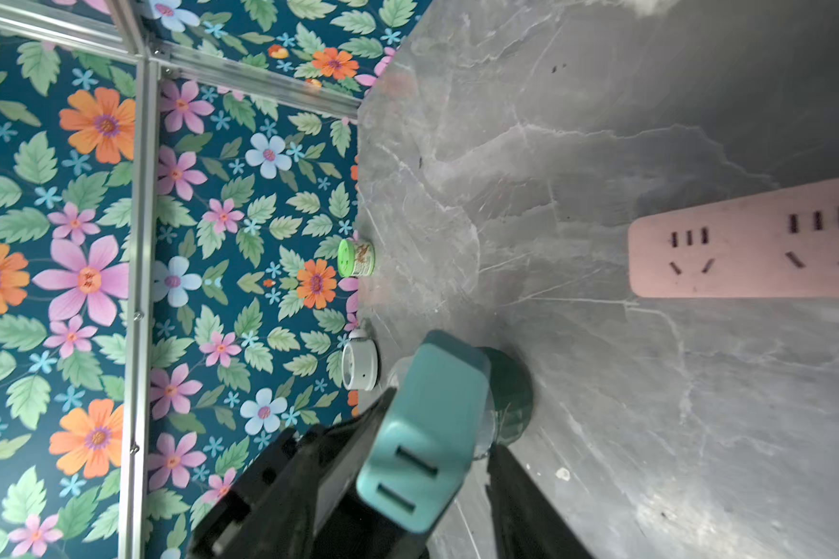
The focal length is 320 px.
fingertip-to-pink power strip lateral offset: right 16.1cm
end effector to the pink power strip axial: 7.4cm
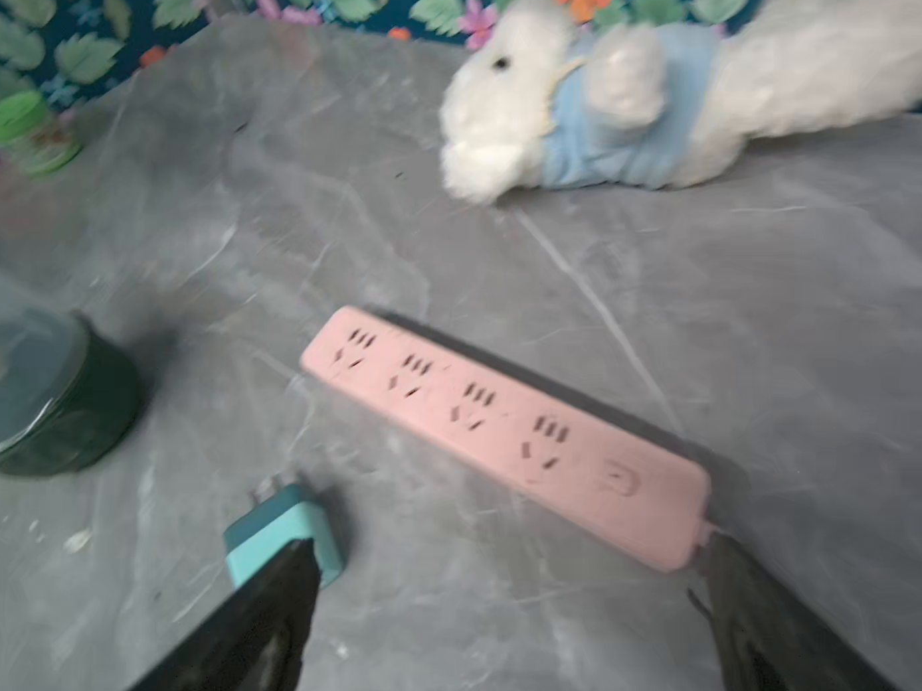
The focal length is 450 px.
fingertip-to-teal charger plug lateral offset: left 10.4cm
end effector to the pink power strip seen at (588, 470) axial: 9.2cm
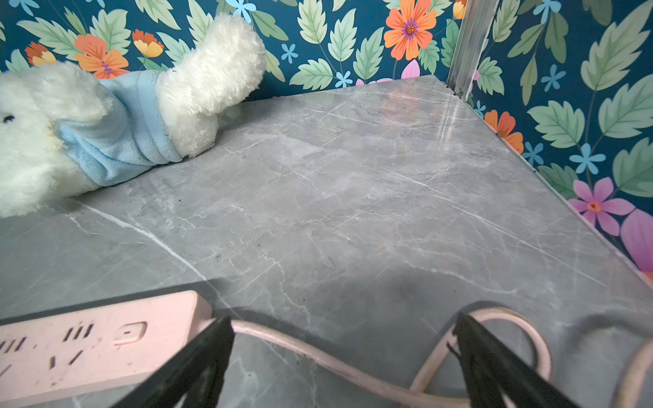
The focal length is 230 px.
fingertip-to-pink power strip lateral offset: left 15.0cm
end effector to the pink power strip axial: 2.2cm
